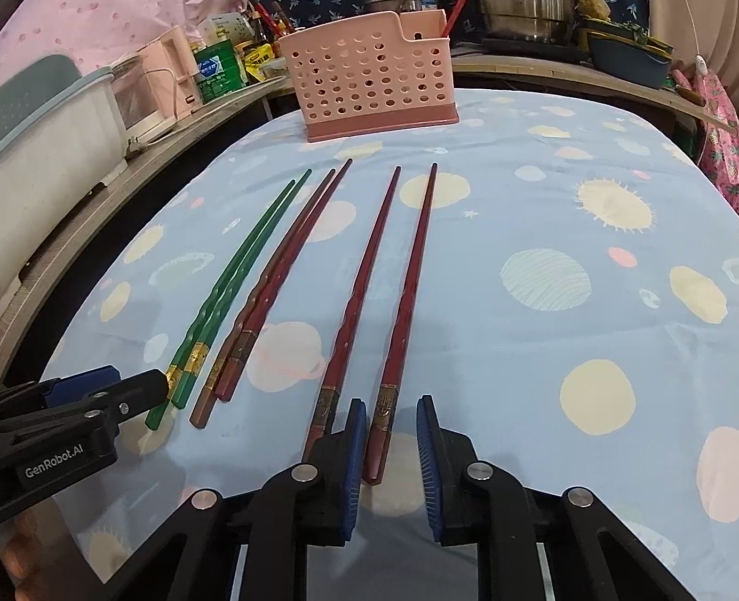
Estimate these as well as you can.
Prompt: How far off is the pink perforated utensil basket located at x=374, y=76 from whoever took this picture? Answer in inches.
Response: 11.9 in

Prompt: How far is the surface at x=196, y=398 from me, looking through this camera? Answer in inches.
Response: 6.0 in

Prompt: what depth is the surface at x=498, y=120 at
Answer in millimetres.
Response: 322 mm

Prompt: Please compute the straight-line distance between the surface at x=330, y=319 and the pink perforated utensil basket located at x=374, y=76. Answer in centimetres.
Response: 29.0 cm

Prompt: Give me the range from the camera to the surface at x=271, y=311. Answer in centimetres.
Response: 18.3 cm

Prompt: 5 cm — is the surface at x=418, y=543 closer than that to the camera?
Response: no

